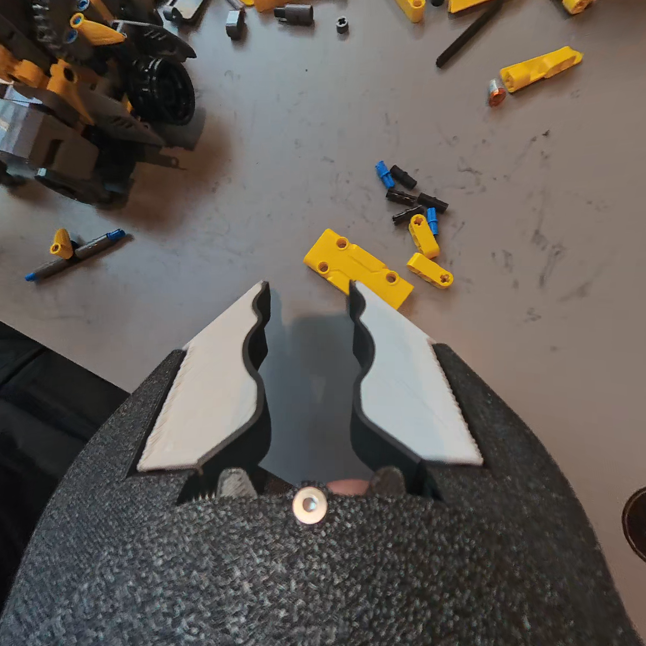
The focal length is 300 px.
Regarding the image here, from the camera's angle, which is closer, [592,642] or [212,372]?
[592,642]

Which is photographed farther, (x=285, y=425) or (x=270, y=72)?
(x=270, y=72)

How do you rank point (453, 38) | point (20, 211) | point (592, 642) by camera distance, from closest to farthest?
point (592, 642), point (453, 38), point (20, 211)

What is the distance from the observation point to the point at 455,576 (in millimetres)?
45

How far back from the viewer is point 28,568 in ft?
0.15

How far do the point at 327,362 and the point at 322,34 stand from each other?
0.20 metres

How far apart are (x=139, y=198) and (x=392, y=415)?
20.6 centimetres

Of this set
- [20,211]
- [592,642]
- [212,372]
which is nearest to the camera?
[592,642]

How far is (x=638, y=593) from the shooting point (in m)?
0.14

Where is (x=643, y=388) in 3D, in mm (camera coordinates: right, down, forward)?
(146, 30, 143)

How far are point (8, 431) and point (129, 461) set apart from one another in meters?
0.32

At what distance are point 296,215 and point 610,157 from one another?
16.3cm

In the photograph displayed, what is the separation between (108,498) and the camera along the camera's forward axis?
0.06 m

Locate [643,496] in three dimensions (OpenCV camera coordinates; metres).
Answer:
(0.141, 0.077, 0.139)

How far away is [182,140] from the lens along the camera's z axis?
0.613 feet

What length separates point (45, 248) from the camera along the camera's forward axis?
192mm

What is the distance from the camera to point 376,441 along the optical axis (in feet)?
0.23

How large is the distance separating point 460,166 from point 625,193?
0.08 m

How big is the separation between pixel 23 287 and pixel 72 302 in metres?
0.04

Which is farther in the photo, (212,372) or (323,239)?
(323,239)

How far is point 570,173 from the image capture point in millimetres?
155

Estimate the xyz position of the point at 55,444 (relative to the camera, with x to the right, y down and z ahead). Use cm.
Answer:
(-24.6, 11.2, 26.7)

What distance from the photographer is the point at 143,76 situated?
5.72 inches
